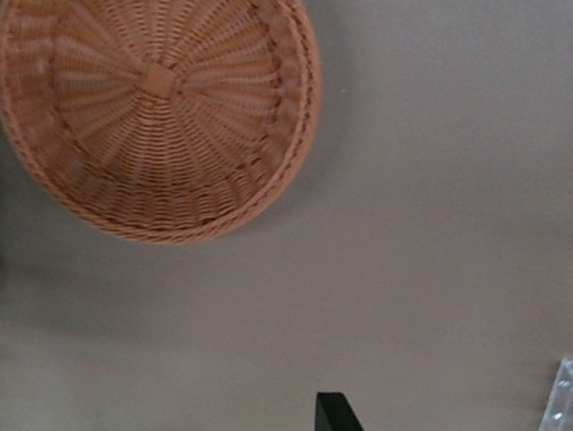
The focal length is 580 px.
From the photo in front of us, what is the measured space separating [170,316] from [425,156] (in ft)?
1.042

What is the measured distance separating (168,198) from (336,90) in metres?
0.191

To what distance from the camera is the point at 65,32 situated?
20.52 inches

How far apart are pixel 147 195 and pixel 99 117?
0.089 m

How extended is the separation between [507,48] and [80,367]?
0.564 metres

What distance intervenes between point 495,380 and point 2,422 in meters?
0.593

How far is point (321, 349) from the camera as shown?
0.644 meters

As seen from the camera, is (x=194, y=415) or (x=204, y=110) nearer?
(x=204, y=110)

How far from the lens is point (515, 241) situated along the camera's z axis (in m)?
0.587

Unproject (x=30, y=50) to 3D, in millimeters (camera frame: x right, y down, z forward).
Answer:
(-235, -152, 509)

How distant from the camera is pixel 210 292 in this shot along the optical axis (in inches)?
24.66

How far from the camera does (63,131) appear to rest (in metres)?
0.550

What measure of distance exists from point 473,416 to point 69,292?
468mm

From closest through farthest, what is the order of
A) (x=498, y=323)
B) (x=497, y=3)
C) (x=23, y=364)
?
(x=497, y=3) → (x=498, y=323) → (x=23, y=364)

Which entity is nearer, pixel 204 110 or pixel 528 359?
pixel 204 110

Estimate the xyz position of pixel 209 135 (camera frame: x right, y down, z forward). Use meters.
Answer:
(-0.075, -0.076, 0.552)

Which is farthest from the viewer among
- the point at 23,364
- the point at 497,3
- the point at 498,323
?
the point at 23,364

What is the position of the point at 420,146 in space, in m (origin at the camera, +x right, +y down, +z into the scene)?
(0.124, -0.065, 0.557)

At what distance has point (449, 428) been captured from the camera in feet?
2.206

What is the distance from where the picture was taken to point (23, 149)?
20.53 inches

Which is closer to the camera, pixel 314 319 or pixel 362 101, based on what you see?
pixel 362 101

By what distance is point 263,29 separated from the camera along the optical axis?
51.2cm

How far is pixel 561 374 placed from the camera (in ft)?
2.092
